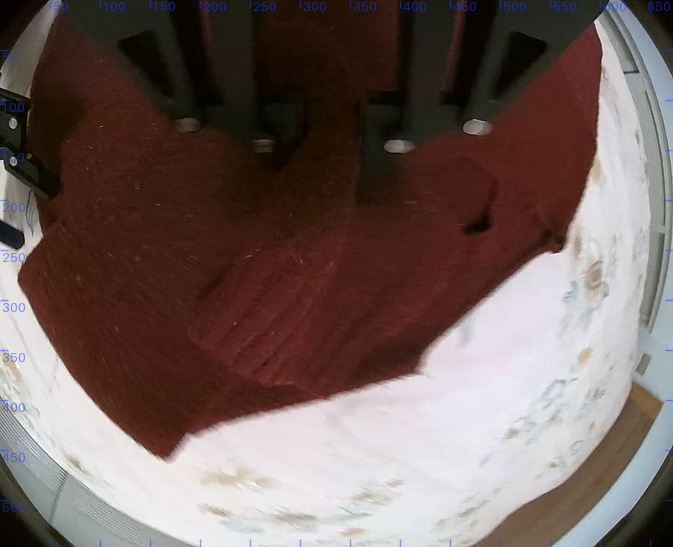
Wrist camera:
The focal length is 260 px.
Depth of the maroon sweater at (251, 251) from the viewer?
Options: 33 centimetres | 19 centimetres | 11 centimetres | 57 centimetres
11 centimetres
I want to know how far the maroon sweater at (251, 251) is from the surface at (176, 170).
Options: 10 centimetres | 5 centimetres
5 centimetres
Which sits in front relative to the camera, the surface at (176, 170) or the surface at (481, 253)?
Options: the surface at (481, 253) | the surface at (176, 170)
the surface at (176, 170)
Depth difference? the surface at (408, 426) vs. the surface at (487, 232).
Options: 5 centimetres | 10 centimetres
5 centimetres
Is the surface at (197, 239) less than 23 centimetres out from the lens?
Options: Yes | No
Yes
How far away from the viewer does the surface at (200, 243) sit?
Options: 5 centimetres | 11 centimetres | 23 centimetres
11 centimetres
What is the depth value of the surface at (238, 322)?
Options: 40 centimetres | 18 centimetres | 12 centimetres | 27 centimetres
12 centimetres
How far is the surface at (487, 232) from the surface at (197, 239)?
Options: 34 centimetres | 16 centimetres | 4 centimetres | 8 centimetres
16 centimetres
